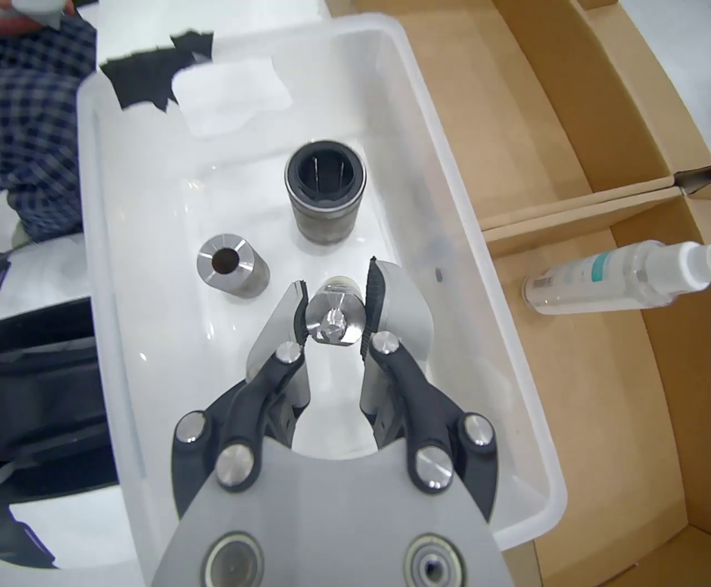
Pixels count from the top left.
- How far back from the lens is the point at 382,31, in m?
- 0.157 meters or so.
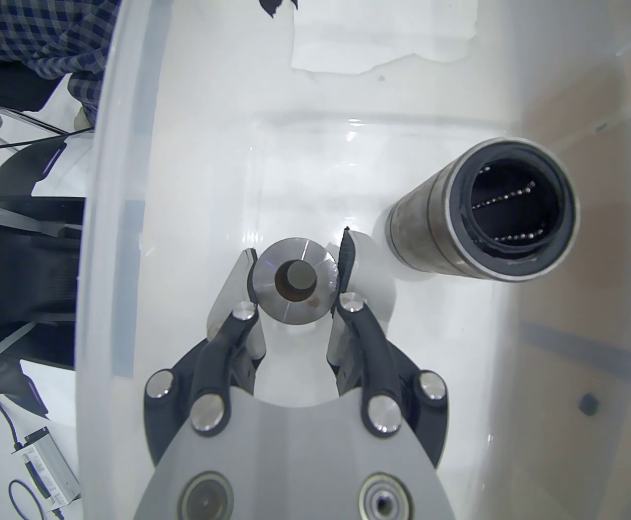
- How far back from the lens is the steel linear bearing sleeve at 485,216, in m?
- 0.096 meters or so.
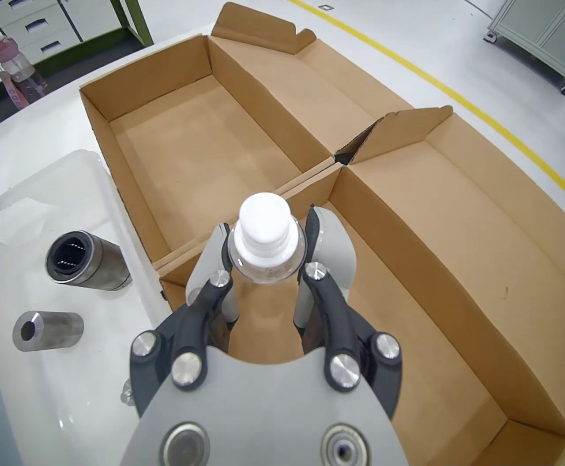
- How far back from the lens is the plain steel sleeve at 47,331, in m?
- 0.188 meters or so.
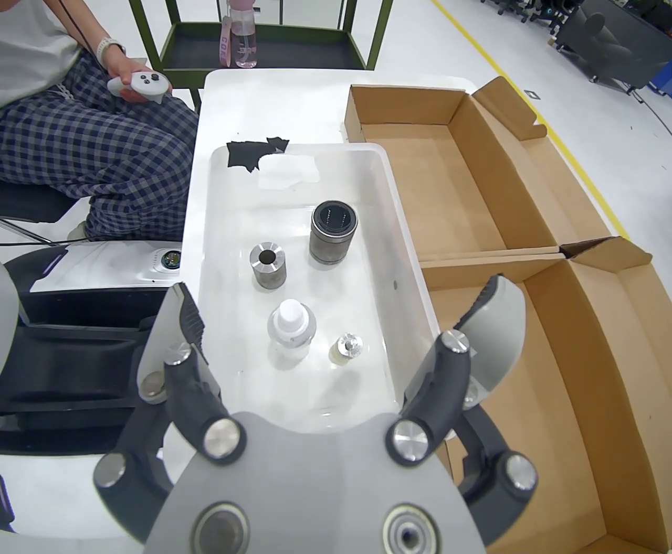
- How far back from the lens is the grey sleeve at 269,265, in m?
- 0.270 meters or so.
